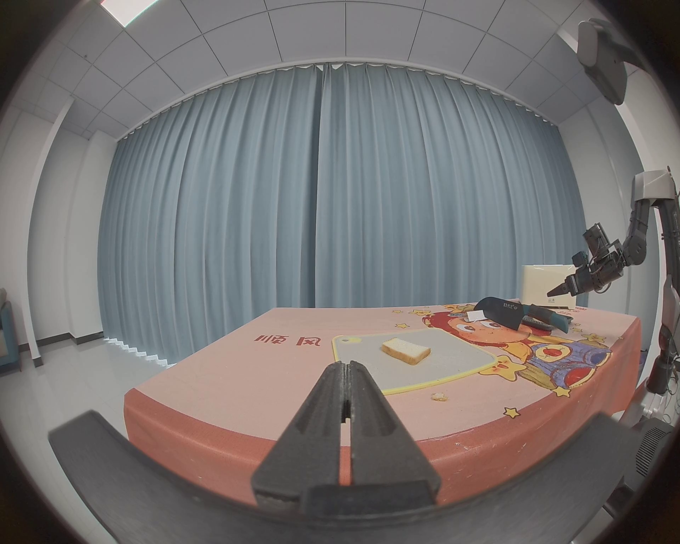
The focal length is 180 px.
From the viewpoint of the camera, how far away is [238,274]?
1230 millimetres

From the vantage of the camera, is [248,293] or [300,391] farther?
[248,293]

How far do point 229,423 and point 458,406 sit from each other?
9.37 inches

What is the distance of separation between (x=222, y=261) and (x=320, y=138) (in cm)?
112.5

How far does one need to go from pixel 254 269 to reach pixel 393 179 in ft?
3.768

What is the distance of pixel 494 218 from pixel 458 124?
2.781 ft

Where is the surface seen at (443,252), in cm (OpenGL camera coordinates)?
(71.5, 13.3, -115.2)

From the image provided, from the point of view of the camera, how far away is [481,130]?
1.092 meters

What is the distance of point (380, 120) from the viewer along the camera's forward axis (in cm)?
115.0

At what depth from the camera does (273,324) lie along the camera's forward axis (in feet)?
1.558

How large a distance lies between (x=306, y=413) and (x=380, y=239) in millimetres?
1159

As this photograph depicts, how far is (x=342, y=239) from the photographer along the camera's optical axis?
117.7cm

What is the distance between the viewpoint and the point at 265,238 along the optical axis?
1194 mm

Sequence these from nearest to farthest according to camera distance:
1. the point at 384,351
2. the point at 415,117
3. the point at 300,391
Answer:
the point at 300,391 < the point at 384,351 < the point at 415,117

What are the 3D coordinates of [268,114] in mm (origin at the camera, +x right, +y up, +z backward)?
(-574, 1292, -1159)

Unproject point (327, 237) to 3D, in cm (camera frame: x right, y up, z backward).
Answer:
(-7.3, 21.9, -116.3)

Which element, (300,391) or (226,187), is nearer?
(300,391)

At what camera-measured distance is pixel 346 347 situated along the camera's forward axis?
0.327 meters

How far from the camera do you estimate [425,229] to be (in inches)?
45.35

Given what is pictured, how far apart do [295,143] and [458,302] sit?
1.632 metres

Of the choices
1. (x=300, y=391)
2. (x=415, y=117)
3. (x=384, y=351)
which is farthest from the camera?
(x=415, y=117)

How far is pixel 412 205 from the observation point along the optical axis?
1152 millimetres
